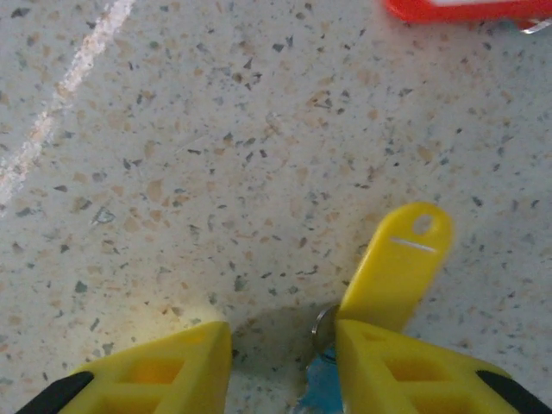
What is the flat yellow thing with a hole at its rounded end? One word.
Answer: tag
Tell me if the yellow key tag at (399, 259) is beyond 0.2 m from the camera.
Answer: No.
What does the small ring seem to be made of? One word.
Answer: metal
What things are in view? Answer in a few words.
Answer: yellow tag, red object, blue object, gripper fingers, speckled surface
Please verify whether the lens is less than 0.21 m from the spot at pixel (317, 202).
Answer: Yes.
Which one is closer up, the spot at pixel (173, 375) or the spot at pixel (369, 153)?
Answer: The spot at pixel (173, 375).
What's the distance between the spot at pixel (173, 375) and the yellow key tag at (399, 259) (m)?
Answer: 0.063 m.
